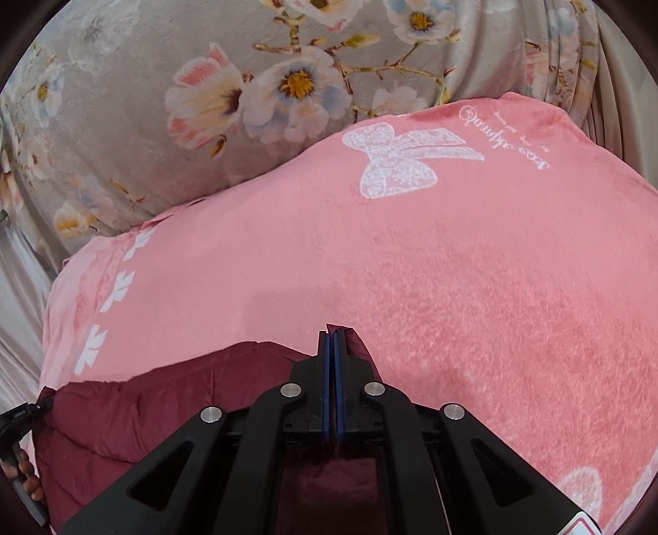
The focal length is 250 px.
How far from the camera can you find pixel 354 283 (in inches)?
8.57

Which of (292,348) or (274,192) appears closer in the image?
(292,348)

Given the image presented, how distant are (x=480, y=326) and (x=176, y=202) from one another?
65.3 cm

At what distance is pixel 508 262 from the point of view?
17.9cm

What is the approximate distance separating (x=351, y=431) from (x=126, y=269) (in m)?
0.600

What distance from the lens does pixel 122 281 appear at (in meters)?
0.416

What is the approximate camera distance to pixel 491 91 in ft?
1.269

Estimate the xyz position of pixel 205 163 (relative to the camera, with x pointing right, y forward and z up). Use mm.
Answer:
(-264, 453, 237)

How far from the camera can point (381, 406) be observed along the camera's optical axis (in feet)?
0.229

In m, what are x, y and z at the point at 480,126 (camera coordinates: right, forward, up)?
(0.309, 0.393, 0.307)

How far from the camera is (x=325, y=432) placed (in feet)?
0.209

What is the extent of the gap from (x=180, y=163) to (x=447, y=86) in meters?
0.601

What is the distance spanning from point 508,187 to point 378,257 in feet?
0.664

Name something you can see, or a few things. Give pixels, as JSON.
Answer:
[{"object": "large lace bow", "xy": [407, 161]}]

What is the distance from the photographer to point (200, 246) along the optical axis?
37.6 centimetres

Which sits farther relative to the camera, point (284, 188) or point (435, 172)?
point (284, 188)

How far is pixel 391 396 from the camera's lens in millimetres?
73

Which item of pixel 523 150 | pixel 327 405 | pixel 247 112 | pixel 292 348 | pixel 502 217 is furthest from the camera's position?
pixel 247 112
